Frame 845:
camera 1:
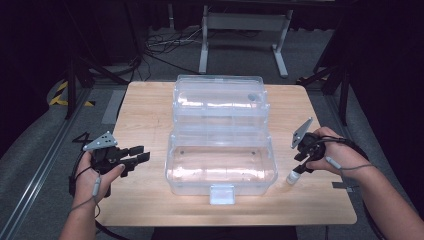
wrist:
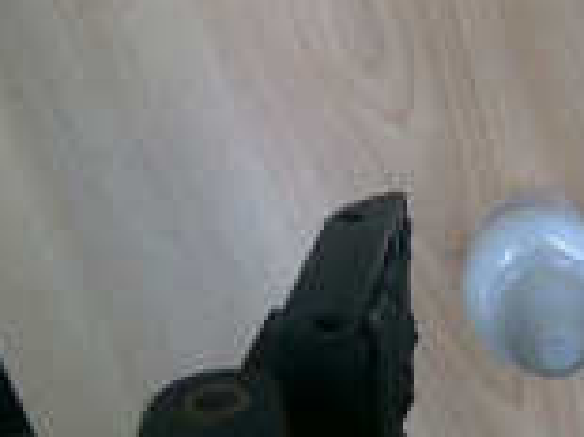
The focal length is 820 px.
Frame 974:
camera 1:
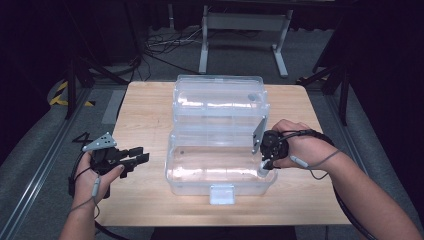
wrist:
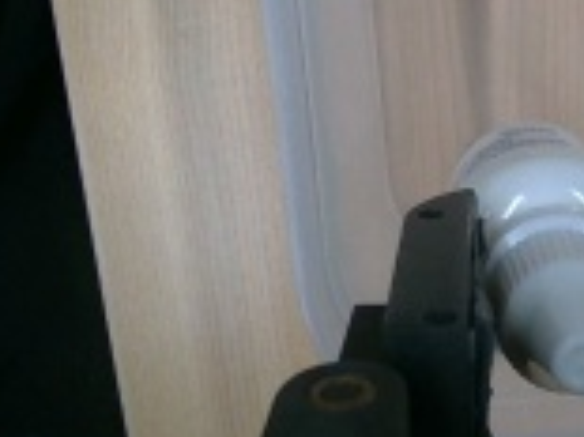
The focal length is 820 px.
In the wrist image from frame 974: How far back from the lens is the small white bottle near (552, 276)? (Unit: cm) 8.8 cm
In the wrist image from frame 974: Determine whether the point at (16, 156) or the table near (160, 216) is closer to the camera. the table near (160, 216)
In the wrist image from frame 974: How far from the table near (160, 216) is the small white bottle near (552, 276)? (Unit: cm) 18.2 cm
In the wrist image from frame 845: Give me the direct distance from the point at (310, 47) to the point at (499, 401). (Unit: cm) 9.9 cm
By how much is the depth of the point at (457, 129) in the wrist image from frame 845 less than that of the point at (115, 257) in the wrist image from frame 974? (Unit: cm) 6.9 cm
